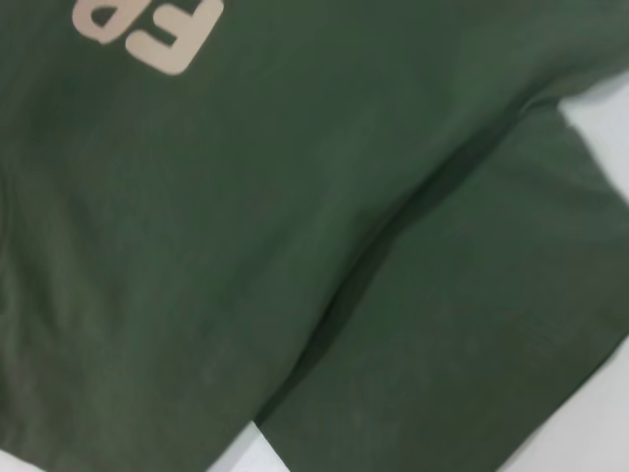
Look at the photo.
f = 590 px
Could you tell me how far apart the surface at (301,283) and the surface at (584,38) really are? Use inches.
About 7.0in.
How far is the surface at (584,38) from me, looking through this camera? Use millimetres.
About 286mm.
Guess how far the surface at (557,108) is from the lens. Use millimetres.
277mm.
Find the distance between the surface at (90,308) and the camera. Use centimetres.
Its depth is about 26.9cm.
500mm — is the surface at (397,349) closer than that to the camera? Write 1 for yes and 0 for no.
1
